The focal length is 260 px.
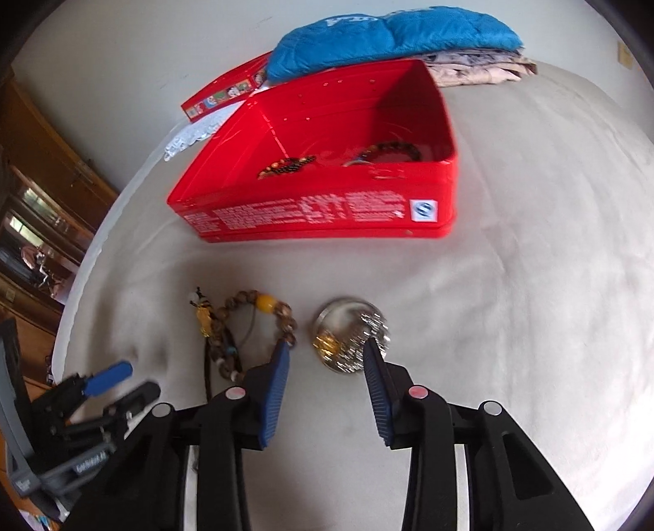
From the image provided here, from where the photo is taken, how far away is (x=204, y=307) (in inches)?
7.83

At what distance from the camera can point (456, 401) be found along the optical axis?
114 mm

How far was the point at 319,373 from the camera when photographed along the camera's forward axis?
0.149 meters

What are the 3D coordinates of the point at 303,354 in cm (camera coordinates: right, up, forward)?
(-1.6, -5.8, 15.9)

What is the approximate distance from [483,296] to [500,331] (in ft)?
0.083

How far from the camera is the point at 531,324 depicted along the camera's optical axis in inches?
4.62

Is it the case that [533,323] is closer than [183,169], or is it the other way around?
[533,323]

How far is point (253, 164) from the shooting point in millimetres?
307

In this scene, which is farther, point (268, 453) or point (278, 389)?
point (268, 453)

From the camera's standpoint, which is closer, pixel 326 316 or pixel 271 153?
pixel 326 316

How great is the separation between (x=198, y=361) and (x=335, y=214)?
0.527ft

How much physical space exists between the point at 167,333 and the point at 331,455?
7.57 inches

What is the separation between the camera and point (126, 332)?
238 mm

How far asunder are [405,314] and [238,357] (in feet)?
0.398

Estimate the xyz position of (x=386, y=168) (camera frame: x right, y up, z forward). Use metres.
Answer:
(0.032, 0.053, 0.129)

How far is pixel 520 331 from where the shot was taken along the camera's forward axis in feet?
0.390

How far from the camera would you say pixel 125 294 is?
27.8 centimetres
